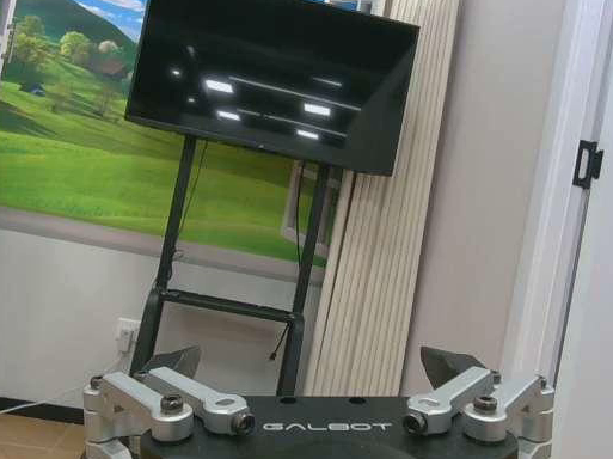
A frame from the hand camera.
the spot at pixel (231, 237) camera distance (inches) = 73.8
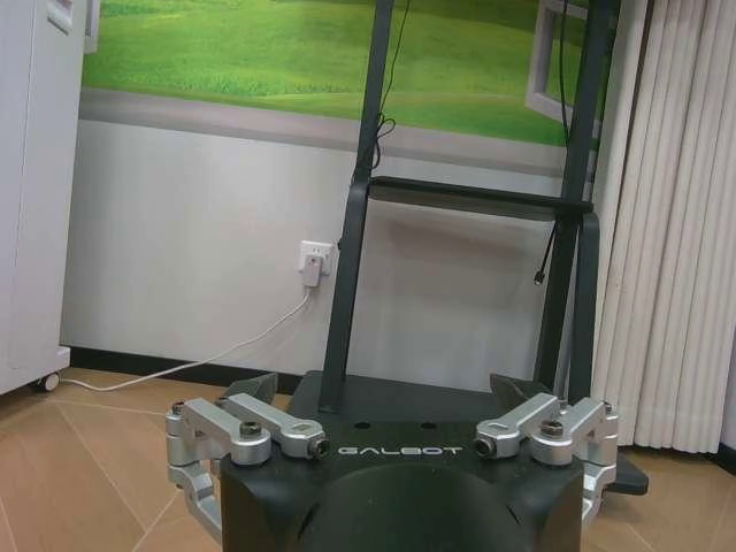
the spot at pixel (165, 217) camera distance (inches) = 48.7
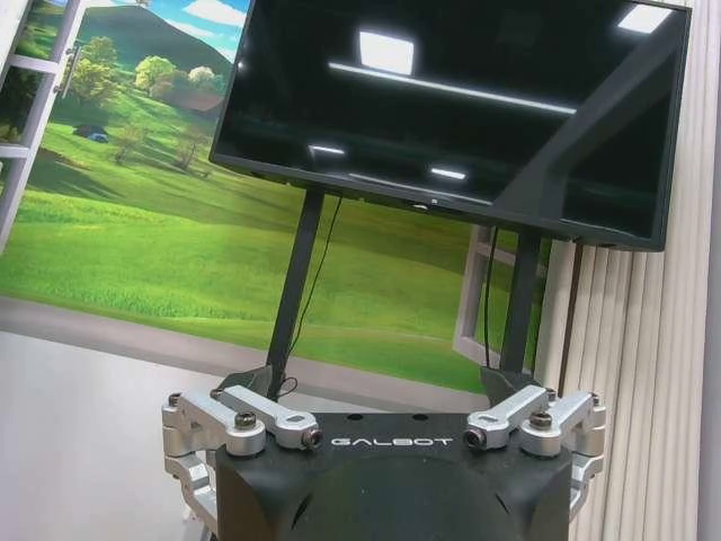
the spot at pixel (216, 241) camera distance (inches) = 44.7
